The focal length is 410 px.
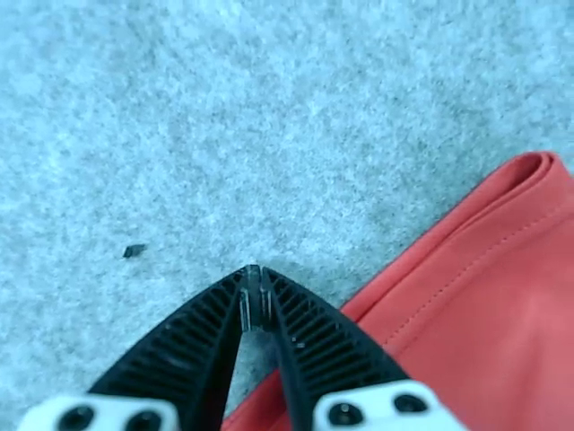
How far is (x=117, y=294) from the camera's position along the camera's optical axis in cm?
12.7

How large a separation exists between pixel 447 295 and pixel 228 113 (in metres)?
0.088

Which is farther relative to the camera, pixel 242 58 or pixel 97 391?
pixel 242 58

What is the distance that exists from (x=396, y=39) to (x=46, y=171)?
114mm

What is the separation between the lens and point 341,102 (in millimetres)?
126

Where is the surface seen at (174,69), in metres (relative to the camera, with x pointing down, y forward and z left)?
(-0.042, 0.122, 0.030)

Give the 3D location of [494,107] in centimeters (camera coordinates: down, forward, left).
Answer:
(-3.3, 13.1, -7.0)

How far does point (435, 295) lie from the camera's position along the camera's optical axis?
126mm

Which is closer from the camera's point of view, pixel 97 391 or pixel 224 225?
pixel 97 391

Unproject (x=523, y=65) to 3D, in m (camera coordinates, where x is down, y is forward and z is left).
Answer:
(-0.047, 0.131, -0.079)

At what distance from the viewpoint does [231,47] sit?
0.122 metres

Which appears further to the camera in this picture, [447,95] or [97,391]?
[447,95]

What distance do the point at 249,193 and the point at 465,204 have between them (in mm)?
67

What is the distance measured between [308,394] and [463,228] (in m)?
0.074

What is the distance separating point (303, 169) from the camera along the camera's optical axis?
0.127 meters

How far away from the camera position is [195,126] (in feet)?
0.407

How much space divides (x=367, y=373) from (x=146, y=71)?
0.101 m

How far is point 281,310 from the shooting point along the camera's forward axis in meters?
0.104

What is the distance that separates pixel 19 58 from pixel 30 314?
0.251 ft

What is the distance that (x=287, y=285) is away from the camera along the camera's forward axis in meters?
0.114

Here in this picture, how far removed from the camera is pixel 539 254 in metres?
0.131
